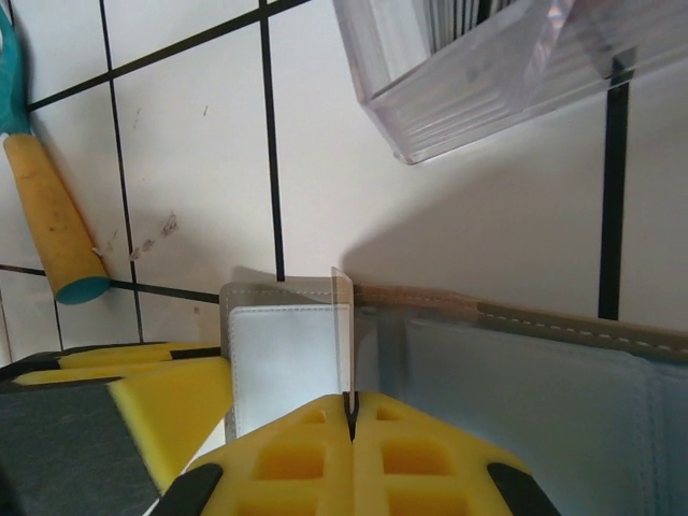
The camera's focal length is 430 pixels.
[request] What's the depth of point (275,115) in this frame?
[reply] 14.2 centimetres
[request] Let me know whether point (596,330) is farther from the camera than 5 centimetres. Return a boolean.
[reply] True
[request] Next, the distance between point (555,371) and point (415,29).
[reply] 9.3 centimetres
